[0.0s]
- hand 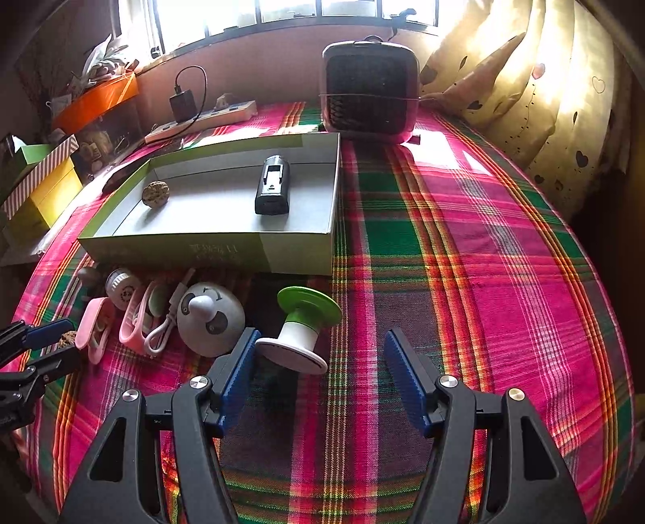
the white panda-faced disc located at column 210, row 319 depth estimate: 11.6 cm
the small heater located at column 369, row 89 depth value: 21.7 cm
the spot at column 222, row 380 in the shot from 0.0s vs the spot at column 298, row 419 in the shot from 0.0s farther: The spot at column 298, row 419 in the shot from 0.0s
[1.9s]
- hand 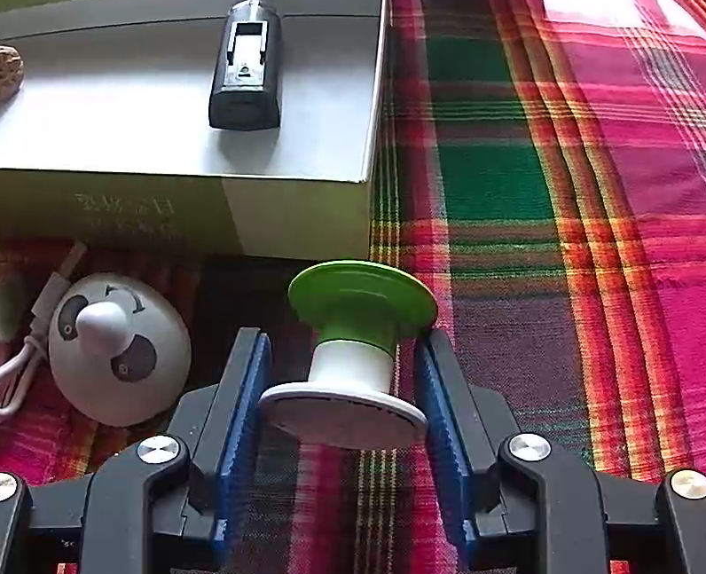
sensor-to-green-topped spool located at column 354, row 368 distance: 10.6 cm
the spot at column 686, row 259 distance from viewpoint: 16.0 cm
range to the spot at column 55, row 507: 7.1 cm
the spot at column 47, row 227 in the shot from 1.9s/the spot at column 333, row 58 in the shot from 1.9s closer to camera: The spot at column 47, row 227 in the shot from 1.9s
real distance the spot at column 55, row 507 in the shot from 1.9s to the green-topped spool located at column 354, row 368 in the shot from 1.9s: 6.1 cm
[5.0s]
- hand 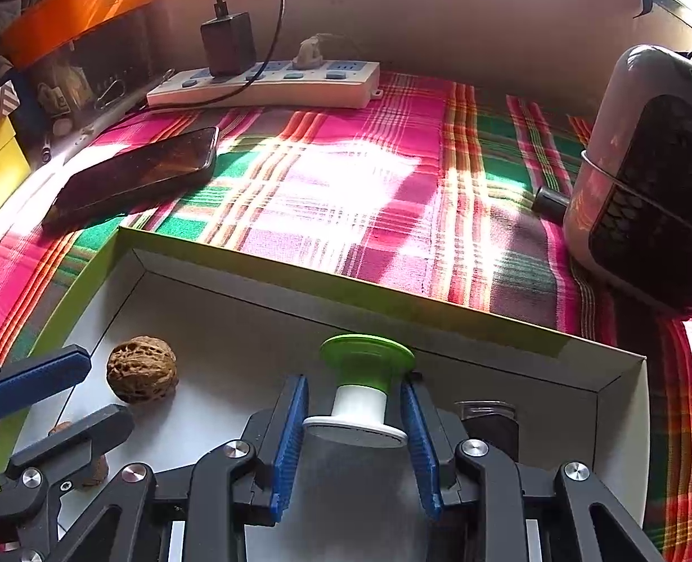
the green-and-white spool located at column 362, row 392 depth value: 10.3 cm
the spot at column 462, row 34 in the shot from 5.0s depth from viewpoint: 31.7 cm
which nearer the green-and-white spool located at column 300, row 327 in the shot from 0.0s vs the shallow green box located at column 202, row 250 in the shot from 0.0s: The green-and-white spool
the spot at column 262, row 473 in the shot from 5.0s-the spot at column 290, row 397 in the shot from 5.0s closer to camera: The spot at column 262, row 473 in the shot from 5.0s
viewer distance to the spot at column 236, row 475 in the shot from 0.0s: 8.2 cm
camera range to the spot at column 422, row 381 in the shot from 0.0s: 7.4 cm
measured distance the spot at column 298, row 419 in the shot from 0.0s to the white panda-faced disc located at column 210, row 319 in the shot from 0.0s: 6.6 cm
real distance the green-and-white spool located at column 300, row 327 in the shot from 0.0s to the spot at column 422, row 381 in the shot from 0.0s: 5.6 cm
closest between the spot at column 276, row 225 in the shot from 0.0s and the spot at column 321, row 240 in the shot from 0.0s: The spot at column 321, row 240 in the shot from 0.0s
